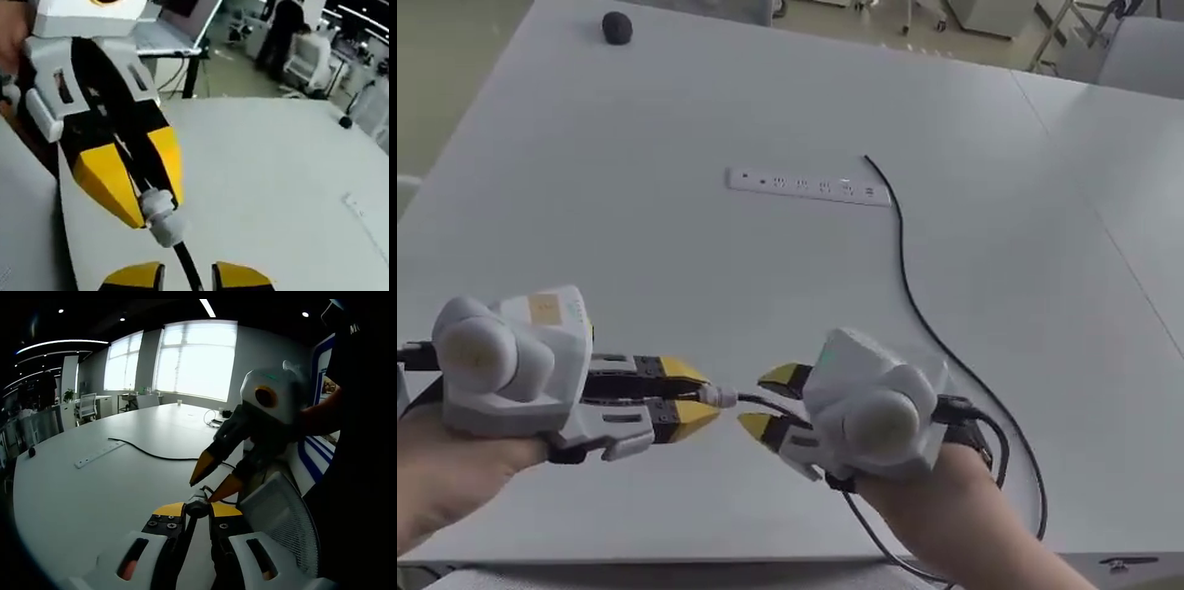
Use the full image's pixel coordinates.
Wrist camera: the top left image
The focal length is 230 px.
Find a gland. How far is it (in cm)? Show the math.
Location: (162, 214)
Edge pixels: (148, 189), (176, 244)
Span in pixels = √((176 - 148)² + (244 - 189)²) = 62 px
Actual span ≈ 3.3 cm
Depth = focal length · actual span / span in pixels = 230 · 3.3 / 62 = 12.2 cm
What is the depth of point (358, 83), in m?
3.52
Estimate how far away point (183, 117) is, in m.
0.56
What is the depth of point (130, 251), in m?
0.29
